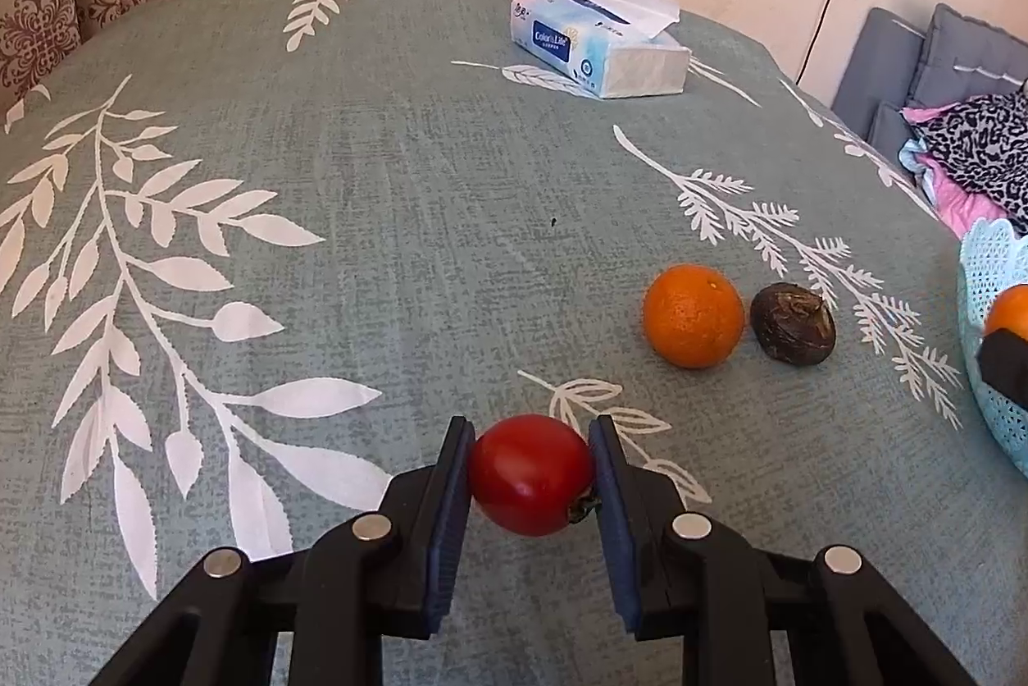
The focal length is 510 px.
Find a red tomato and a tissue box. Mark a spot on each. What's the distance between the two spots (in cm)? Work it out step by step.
Red tomato: pixel (529, 465), depth ≈ 10.4 cm
Tissue box: pixel (557, 25), depth ≈ 33.3 cm
Offset across the image ≈ 24.0 cm
Depth offset = 33.3 - 10.4 = 22.9 cm
Total distance = √(offset across the image² + depth offset²) = √(24.0² + 22.9²) = 33.2 cm
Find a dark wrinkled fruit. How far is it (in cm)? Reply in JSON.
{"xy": [793, 325], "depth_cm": 19.1}
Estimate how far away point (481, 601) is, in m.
0.118
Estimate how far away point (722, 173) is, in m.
0.296
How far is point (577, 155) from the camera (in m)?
0.274
